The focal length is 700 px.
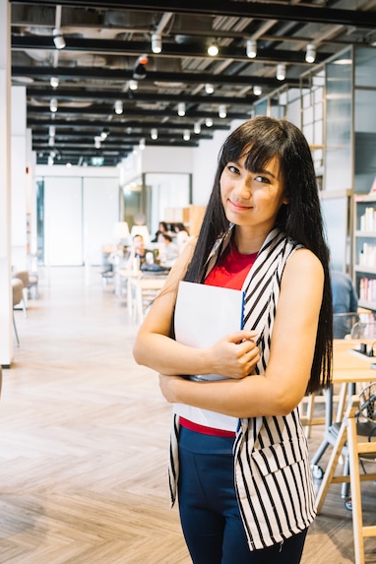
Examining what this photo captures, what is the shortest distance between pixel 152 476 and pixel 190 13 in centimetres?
583

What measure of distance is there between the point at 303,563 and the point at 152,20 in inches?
314

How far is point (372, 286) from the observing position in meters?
9.33

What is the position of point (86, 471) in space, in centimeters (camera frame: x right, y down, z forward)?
(-64, 119, 434)

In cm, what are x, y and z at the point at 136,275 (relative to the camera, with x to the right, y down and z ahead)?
(-86, -11, 1162)

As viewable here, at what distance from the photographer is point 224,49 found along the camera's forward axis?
1059cm

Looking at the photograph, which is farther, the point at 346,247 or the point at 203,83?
the point at 203,83

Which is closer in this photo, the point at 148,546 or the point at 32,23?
the point at 148,546

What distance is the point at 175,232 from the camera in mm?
17698

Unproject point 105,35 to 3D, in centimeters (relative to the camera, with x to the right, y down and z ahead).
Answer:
(-120, -360, 1022)

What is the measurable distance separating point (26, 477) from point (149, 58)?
9.61m

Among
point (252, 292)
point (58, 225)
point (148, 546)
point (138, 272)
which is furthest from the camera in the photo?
point (58, 225)

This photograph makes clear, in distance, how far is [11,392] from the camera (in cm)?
647

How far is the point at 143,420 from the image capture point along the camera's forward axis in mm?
5553

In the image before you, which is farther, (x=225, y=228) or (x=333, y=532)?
(x=333, y=532)

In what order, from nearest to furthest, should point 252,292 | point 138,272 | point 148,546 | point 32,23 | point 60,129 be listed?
point 252,292
point 148,546
point 32,23
point 138,272
point 60,129

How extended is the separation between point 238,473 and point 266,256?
0.46 metres

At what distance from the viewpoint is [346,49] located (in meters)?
10.1

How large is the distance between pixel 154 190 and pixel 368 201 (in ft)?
53.4

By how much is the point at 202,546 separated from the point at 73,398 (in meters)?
4.87

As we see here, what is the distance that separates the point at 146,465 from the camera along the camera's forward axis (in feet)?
14.7

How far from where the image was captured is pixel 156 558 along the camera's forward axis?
321 cm

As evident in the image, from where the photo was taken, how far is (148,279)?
1136 cm
